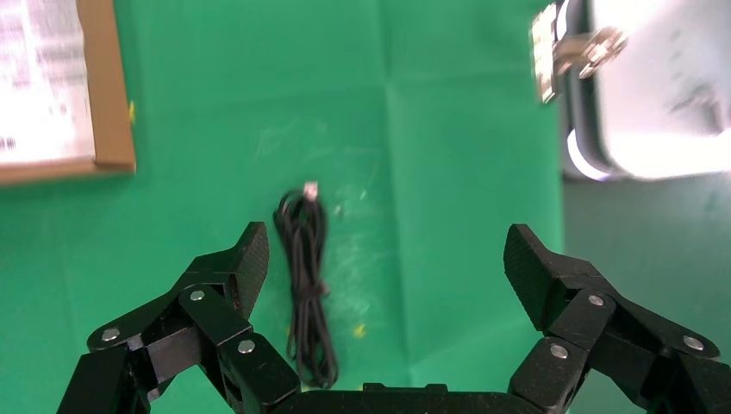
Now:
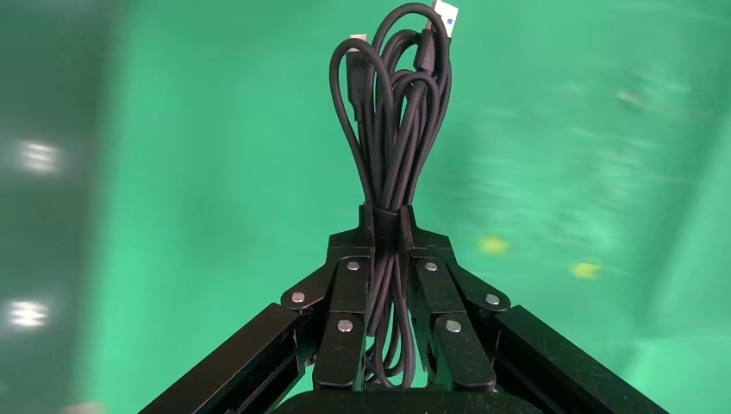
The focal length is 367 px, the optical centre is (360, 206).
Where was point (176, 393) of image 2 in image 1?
on the gripper
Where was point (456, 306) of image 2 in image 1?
on the gripper
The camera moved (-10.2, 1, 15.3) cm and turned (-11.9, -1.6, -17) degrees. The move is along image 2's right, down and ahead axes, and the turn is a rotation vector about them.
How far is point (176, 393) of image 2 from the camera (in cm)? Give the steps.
Match in image 1: it moves with the camera, so can't triangulate
Estimated depth ≈ 7.6 cm
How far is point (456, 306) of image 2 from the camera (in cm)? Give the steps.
Match in image 1: it moves with the camera, so can't triangulate
Estimated depth ≈ 9.8 cm
